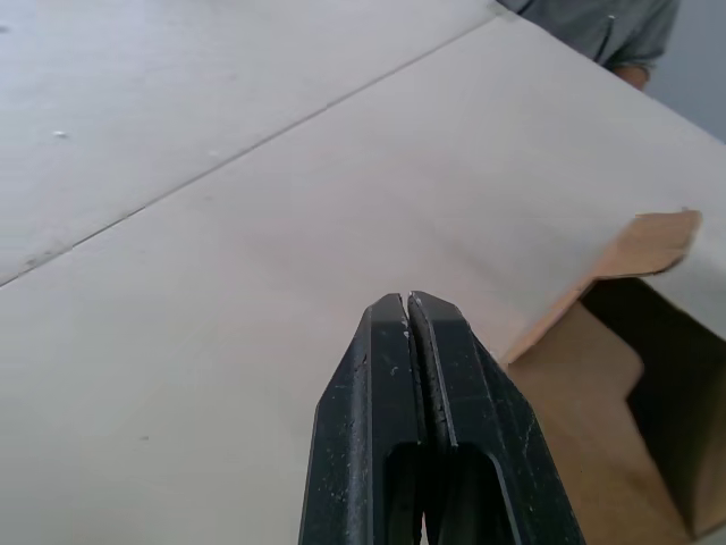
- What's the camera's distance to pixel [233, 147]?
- 25.8 centimetres.
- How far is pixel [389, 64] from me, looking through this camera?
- 37.6 centimetres.
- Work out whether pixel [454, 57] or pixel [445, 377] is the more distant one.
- Pixel [454, 57].
